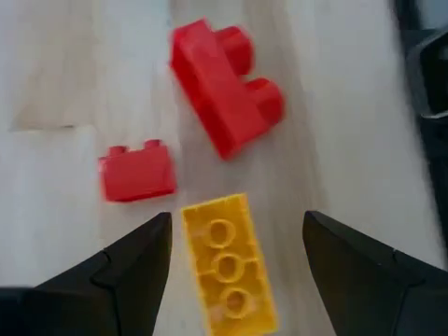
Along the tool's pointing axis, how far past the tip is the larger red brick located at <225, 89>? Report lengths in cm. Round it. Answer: 5 cm
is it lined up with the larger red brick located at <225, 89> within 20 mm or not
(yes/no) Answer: No
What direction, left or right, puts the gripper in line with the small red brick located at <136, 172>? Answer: Left
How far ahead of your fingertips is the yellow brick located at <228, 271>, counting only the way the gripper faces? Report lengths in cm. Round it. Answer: 2 cm
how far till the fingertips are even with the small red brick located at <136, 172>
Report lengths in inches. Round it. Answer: 1 in
